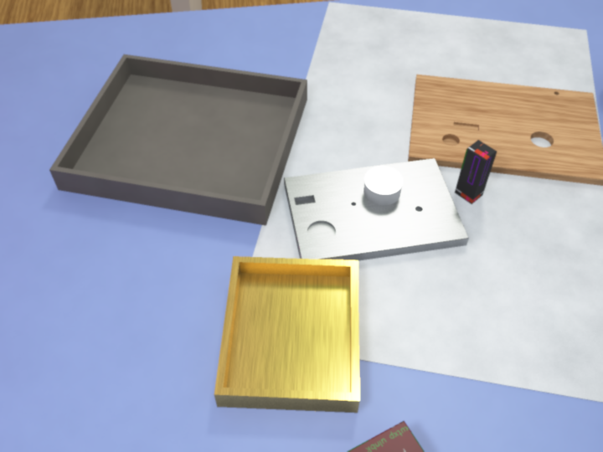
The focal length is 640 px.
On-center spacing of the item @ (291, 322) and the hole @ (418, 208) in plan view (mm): 170 mm
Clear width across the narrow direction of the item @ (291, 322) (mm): 93 mm
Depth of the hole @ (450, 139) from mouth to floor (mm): 7 mm
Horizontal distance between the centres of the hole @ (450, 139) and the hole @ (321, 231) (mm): 179 mm
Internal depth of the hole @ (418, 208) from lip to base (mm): 4 mm
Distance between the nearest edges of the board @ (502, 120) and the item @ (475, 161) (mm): 20 mm
